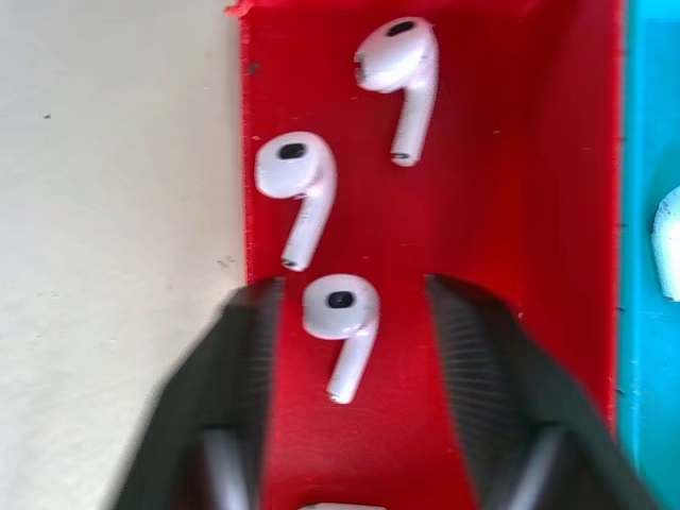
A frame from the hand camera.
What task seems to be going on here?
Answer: Picking up or sorting wireless earbuds
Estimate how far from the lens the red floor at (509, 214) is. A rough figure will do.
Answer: Around 0.11 meters
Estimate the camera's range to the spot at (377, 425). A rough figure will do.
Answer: Around 0.11 meters
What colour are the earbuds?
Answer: White with black spots
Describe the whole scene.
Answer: A gripper with two dark, blurry fingers is held over a red tray containing white wireless earbuds. A pale surface lies to the left, and a blue tray or box with part of a white object in it is on the right.
